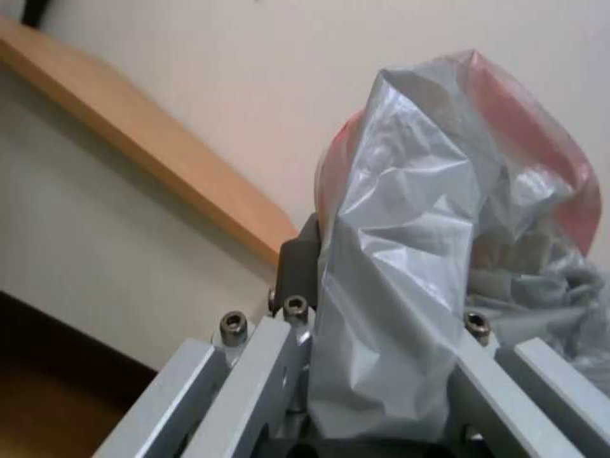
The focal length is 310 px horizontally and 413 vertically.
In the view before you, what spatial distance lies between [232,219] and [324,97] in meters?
0.413

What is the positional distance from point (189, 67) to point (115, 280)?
14.92 inches

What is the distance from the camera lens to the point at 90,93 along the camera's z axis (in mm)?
304

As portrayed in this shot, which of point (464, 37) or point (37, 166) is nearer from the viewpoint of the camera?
point (37, 166)

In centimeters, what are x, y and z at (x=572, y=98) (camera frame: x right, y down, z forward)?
(66.2, -24.2, 76.6)

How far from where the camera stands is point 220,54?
59.1 centimetres

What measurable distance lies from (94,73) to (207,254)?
0.256 m

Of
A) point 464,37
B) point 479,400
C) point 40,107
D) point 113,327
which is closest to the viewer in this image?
point 479,400

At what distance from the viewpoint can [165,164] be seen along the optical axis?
0.289 meters

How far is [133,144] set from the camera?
10.91 inches

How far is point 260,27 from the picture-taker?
0.599 m

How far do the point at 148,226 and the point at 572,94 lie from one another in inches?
38.03

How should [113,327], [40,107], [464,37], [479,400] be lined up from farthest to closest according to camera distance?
[464,37], [113,327], [40,107], [479,400]

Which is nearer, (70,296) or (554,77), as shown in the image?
(70,296)

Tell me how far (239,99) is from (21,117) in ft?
1.253

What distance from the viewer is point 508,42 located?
0.710m

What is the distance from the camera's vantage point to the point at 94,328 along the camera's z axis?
319 millimetres

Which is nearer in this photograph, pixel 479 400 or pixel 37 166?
pixel 479 400

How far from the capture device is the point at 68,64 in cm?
33.3

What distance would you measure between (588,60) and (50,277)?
1090mm

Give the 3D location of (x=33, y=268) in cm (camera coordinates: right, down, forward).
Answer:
(-26.2, 2.9, 29.6)

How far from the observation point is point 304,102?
64.4cm

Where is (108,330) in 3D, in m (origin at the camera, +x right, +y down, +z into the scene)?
(-0.205, 0.080, 0.323)
